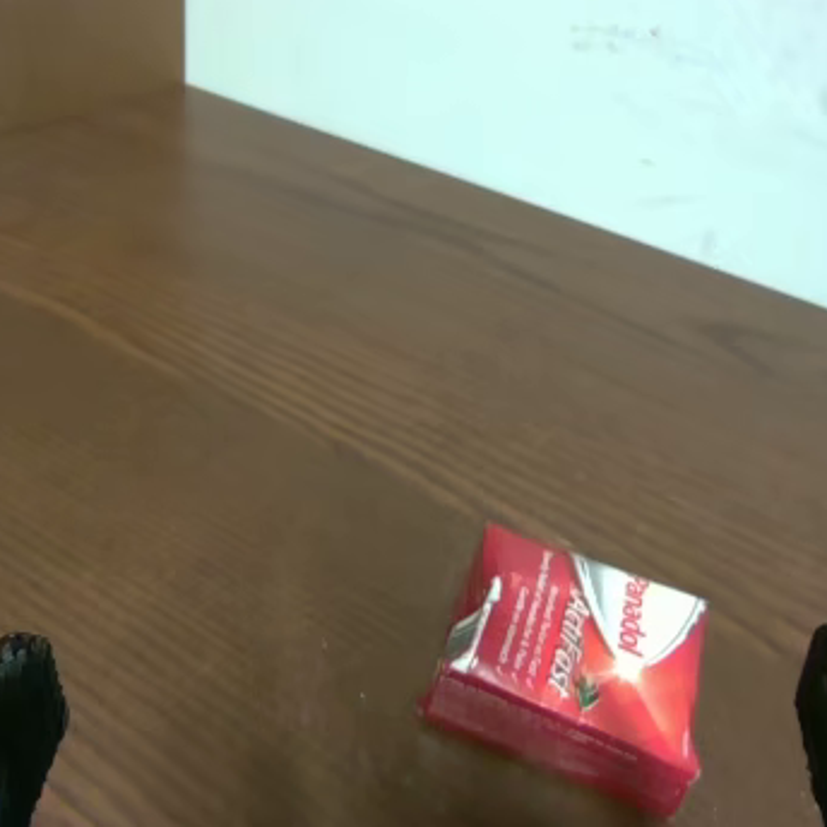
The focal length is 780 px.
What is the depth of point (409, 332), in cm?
45.1
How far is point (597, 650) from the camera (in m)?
0.255
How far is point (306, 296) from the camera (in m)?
0.465
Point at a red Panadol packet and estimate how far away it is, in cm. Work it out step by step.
Position in the image: (568, 669)
Endpoints: (453, 624), (691, 709)
Span in pixels = √((691 - 453)² + (709 - 624)²) = 253 px
Real span ≈ 7.9 cm
Distance from the camera = focal length · real span / span in pixels = 780 · 7.9 / 253 = 24.4 cm
